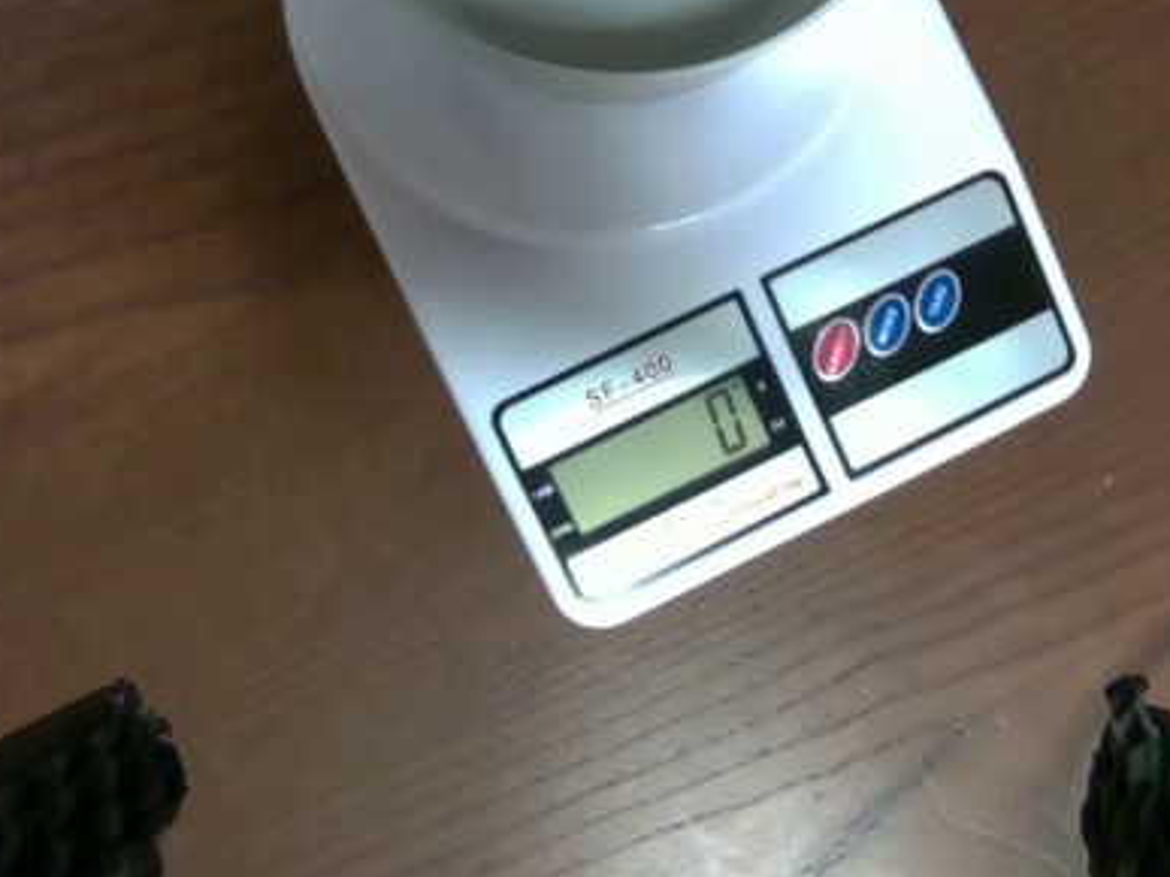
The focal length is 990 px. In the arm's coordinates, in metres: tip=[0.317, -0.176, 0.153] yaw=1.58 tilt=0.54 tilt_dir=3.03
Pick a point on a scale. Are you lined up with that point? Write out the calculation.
Scale: pixel (730, 273)
Spot straight below the gripper: (589, 599)
Offset right in the image ≈ 0.033 m
Offset up in the image ≈ 0.080 m
Image right, in the arm's axes = (cos(yaw), sin(yaw)) = (cos(1.58), sin(1.58)) = (-0.009, 1.000)
Image up, in the arm's axes = (-sin(yaw), cos(yaw)) = (-1.000, -0.009)
Move = offset right * image right + offset up * image up = 0.033 * (-0.009, 1.000) + 0.080 * (-1.000, -0.009) = (-0.080, 0.032) m
Goal = tip + move = (0.317, -0.176) + (-0.080, 0.032) = (0.237, -0.144) m
Length of the move = sqrt((-0.080)^2 + 0.032^2) = 0.086 m
Lined up (within 0.02 m)? 0.086 >= 0.02, so no
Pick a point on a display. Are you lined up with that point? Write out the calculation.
Display: pixel (702, 436)
Spot straight below the gripper: (589, 599)
Offset right in the image ≈ 0.027 m
Offset up in the image ≈ 0.040 m
Image right, in the arm's axes = (cos(yaw), sin(yaw)) = (cos(1.58), sin(1.58)) = (-0.009, 1.000)
Image up, in the arm's axes = (-sin(yaw), cos(yaw)) = (-1.000, -0.009)
Move = offset right * image right + offset up * image up = 0.027 * (-0.009, 1.000) + 0.040 * (-1.000, -0.009) = (-0.040, 0.027) m
Goal = tip + move = (0.317, -0.176) + (-0.040, 0.027) = (0.277, -0.149) m
Length of the move = sqrt((-0.040)^2 + 0.027^2) = 0.048 m
Lined up (within 0.02 m)? 0.048 >= 0.02, so no
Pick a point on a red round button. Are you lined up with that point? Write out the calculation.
Red round button: pixel (835, 346)
Spot straight below the gripper: (589, 599)
Offset right in the image ≈ 0.061 m
Offset up in the image ≈ 0.062 m
Image right, in the arm's axes = (cos(yaw), sin(yaw)) = (cos(1.58), sin(1.58)) = (-0.009, 1.000)
Image up, in the arm's axes = (-sin(yaw), cos(yaw)) = (-1.000, -0.009)
Move = offset right * image right + offset up * image up = 0.061 * (-0.009, 1.000) + 0.062 * (-1.000, -0.009) = (-0.063, 0.060) m
Goal = tip + move = (0.317, -0.176) + (-0.063, 0.060) = (0.254, -0.116) m
Length of the move = sqrt((-0.063)^2 + 0.060^2) = 0.087 m
Lined up (within 0.02 m)? 0.087 >= 0.02, so no
